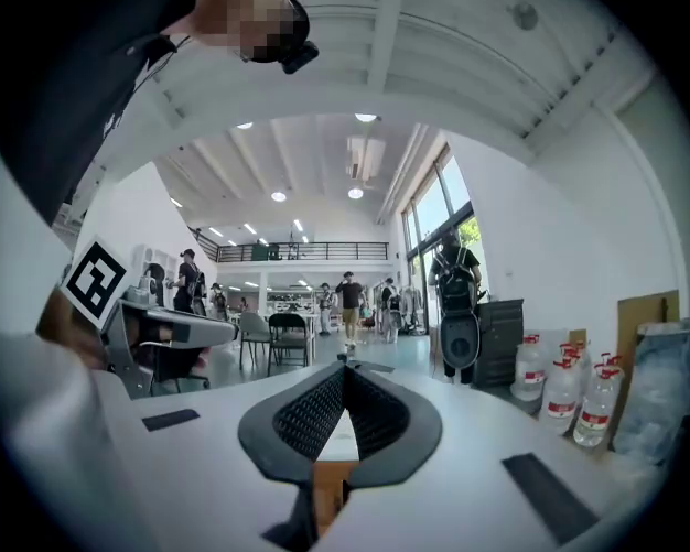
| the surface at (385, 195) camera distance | 6129 mm |
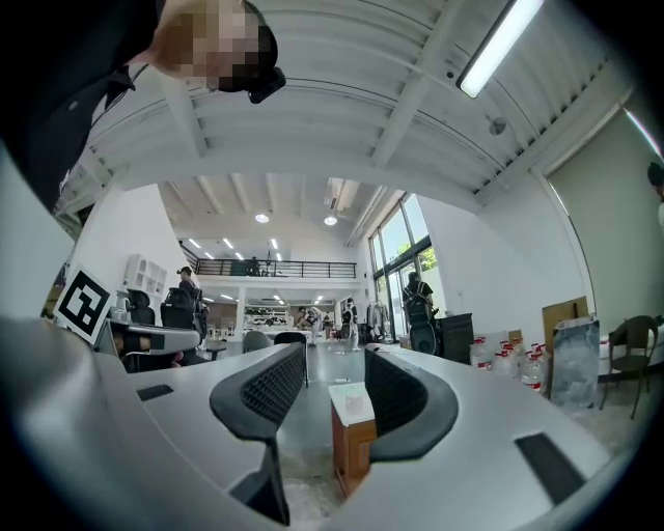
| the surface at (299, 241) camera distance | 7151 mm |
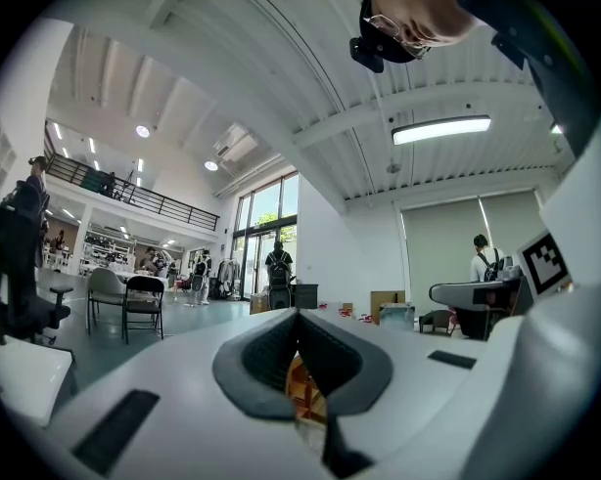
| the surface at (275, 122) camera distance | 1264 mm |
